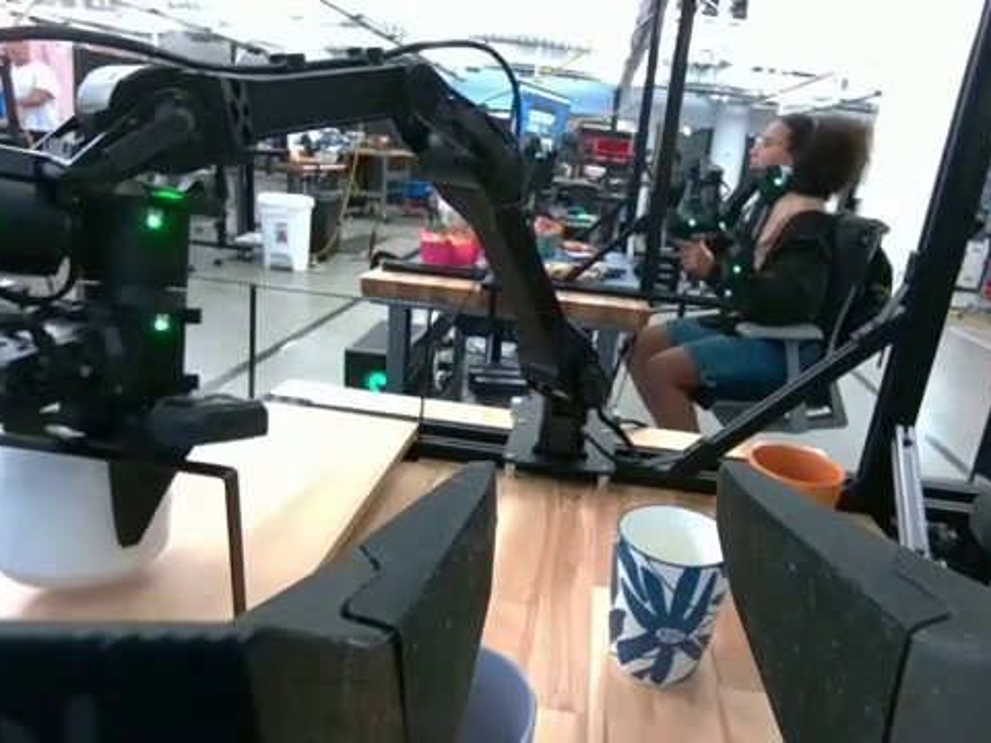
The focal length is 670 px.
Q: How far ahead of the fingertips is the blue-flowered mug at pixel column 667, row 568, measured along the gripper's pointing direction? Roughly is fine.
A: 0.27 metres
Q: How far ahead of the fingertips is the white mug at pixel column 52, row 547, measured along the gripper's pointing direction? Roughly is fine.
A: 0.23 metres
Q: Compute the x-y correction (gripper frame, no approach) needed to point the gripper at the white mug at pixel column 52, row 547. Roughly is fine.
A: 0.31 metres left / 0.17 metres down
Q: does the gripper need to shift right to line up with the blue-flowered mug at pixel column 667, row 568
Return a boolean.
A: true
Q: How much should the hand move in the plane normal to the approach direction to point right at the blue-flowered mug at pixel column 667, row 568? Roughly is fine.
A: 0.06 metres right / 0.21 metres down
